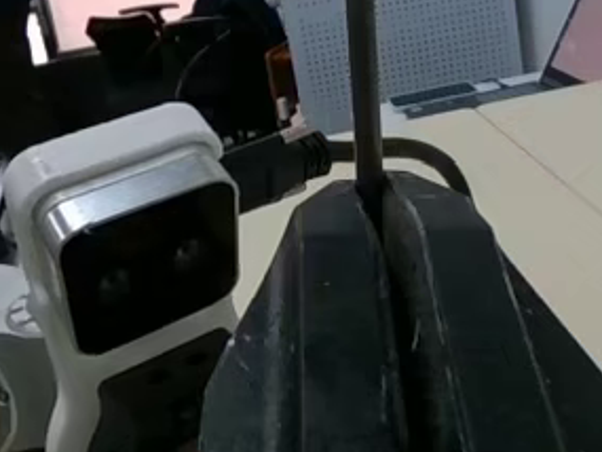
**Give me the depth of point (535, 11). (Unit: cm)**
The depth is 138.1cm.

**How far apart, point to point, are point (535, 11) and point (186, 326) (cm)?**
Close to 131.7cm.

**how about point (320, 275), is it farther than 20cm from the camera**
No.

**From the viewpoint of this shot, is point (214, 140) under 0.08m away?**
No.

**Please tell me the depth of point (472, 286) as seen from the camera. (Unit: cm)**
Looks like 7.2cm.

